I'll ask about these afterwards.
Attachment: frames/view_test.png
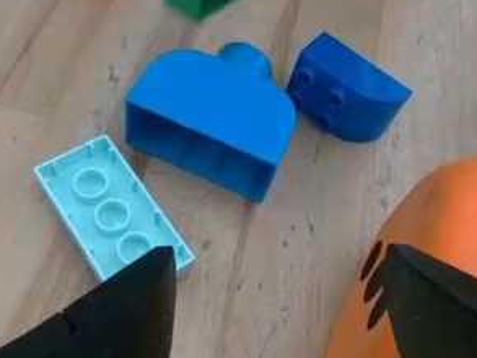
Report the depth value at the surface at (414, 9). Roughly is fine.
30 cm

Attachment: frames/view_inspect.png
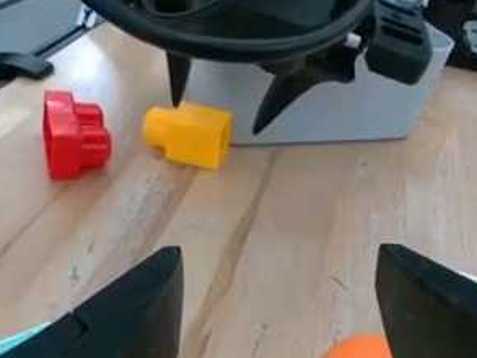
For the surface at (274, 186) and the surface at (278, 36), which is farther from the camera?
the surface at (274, 186)

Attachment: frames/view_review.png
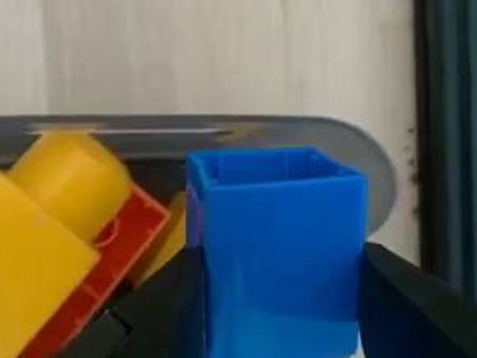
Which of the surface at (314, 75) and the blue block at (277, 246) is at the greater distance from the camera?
the surface at (314, 75)

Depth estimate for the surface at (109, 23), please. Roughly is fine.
19 cm

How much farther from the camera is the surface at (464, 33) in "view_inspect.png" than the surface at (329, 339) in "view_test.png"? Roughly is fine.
39 cm

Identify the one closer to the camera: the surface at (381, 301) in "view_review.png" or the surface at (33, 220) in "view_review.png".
the surface at (381, 301) in "view_review.png"

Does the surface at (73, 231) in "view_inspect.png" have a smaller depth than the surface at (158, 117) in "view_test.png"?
no

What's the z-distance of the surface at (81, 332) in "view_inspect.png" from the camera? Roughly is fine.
7 cm

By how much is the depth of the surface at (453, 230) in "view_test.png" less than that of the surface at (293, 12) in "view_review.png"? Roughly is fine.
8 cm

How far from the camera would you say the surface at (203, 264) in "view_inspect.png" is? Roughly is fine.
29 cm

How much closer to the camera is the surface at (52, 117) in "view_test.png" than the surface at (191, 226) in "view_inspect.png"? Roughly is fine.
9 cm

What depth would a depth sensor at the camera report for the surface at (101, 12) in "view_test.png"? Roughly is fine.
26 cm

